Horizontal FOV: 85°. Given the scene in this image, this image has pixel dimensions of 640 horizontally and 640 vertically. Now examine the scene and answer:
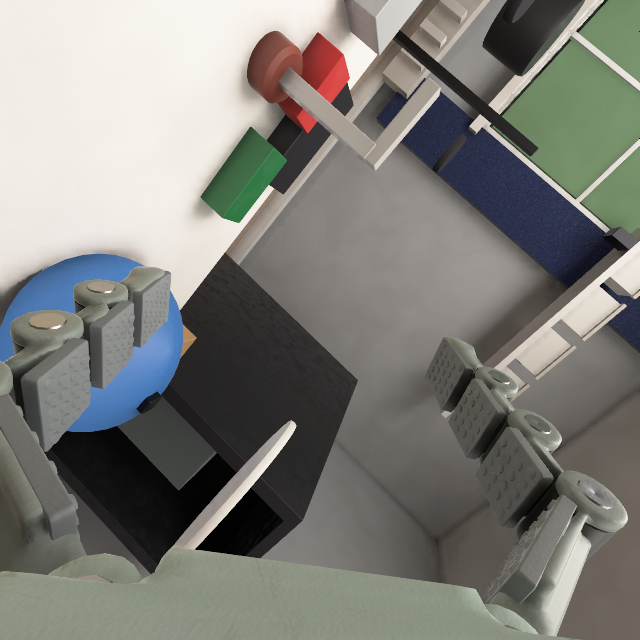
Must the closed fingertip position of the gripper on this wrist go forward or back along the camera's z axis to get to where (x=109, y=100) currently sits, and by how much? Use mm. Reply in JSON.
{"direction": "forward", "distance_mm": 174}

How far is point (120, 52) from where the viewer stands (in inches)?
11.83

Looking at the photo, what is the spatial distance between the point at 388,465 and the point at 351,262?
5.280 ft

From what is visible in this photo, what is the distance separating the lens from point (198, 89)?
1.281 feet

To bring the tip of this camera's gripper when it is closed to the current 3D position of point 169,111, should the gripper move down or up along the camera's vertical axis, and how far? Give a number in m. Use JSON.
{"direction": "up", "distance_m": 0.233}

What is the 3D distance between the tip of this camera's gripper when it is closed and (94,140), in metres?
0.340

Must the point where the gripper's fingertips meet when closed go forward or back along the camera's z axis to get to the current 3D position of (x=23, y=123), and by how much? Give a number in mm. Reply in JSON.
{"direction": "forward", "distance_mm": 134}

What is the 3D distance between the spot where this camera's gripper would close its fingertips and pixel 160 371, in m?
0.368

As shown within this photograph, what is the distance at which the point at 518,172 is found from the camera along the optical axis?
7.091 feet

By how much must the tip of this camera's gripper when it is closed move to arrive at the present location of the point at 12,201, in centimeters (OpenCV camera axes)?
(-28.1, -11.4, 17.3)

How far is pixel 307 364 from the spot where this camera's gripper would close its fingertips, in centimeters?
141.0

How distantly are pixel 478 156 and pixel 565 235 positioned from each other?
728 mm

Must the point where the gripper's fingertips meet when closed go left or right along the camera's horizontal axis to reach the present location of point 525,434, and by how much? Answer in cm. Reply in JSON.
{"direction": "right", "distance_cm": 6.6}

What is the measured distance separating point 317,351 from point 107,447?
97.4 cm

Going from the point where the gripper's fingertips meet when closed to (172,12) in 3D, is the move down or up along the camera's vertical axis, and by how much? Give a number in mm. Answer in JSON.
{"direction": "up", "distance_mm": 277}

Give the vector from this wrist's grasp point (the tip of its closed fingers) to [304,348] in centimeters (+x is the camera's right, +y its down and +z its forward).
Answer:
(-6.9, 13.4, 152.0)

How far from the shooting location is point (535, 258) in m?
2.206

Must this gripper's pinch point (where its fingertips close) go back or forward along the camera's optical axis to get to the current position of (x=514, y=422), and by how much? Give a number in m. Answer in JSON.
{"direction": "back", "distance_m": 0.043}

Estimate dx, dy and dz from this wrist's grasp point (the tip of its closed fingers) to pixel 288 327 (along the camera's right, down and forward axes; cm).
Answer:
(-15.2, 3.4, 158.7)

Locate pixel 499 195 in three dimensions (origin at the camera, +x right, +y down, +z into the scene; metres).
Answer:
(1.137, -0.789, 2.201)
